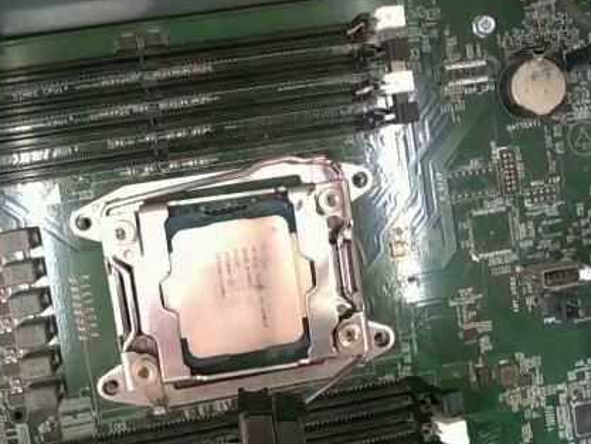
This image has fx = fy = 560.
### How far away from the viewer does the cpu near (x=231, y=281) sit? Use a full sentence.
The estimated depth of the cpu near (x=231, y=281) from the camera is 184mm.

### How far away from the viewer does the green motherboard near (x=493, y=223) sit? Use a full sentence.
The estimated depth of the green motherboard near (x=493, y=223) from the camera is 209mm.

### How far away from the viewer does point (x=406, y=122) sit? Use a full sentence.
The estimated depth of point (x=406, y=122) from the camera is 183mm.

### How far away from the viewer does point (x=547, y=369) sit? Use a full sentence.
The estimated depth of point (x=547, y=369) from the camera is 217mm.

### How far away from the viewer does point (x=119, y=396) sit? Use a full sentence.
The estimated depth of point (x=119, y=396) from the camera is 186mm.

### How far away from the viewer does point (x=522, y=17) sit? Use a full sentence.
The estimated depth of point (x=522, y=17) from the camera is 206mm.

